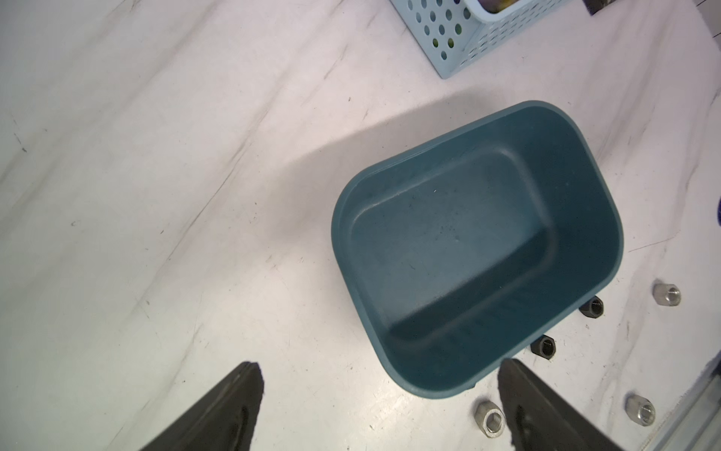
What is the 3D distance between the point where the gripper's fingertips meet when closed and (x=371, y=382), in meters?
0.156

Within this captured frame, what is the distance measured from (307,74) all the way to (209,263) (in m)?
0.185

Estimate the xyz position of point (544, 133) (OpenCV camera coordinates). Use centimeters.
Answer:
(16.7, -8.3, 24.2)

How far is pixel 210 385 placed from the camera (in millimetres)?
200

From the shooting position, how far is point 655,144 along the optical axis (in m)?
0.341

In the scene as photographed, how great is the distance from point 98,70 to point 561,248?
0.448 metres

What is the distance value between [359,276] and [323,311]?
43 millimetres

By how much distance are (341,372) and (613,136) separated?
421 millimetres

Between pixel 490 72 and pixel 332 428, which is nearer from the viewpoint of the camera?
pixel 332 428

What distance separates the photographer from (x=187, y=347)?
19.9 cm

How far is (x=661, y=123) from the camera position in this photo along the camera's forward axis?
1.142ft

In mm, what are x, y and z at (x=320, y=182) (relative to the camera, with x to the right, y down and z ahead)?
(-46, -37, 236)

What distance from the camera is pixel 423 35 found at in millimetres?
257

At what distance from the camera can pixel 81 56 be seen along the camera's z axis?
0.675ft

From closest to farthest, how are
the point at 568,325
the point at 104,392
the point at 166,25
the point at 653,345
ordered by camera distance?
the point at 104,392 → the point at 166,25 → the point at 568,325 → the point at 653,345

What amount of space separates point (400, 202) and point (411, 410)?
0.182 meters

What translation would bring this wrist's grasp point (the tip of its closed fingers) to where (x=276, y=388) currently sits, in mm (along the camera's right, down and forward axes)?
(-77, 77, 115)

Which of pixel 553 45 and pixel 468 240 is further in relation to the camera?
pixel 553 45

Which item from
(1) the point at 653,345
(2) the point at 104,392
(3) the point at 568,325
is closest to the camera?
(2) the point at 104,392

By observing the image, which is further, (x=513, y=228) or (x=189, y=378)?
(x=513, y=228)

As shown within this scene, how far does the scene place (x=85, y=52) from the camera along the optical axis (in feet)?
0.678

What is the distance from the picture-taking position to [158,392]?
0.192 meters

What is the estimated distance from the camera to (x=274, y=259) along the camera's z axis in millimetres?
220

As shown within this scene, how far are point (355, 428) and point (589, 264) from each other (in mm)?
255

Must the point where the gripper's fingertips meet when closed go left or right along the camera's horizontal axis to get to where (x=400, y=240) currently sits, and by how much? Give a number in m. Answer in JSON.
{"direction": "right", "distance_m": 0.031}

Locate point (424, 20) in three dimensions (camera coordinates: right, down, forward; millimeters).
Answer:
(54, -187, 245)

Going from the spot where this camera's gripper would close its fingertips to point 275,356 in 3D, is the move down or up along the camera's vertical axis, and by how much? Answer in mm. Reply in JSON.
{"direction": "down", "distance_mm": 53}
